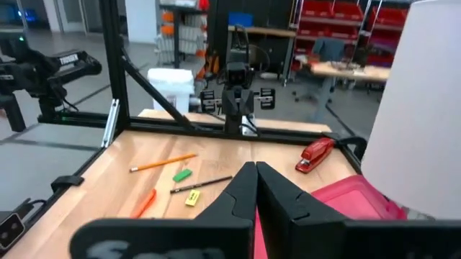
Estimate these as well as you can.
Operator: in my own camera frame should I move up or down so I'm pointing straight at the yellow eraser
Robot: down
Operator: Checking: how far is the yellow eraser from my camera right now?
Robot: 529 mm
Operator: left or right of the gripper, the yellow eraser?
Robot: left
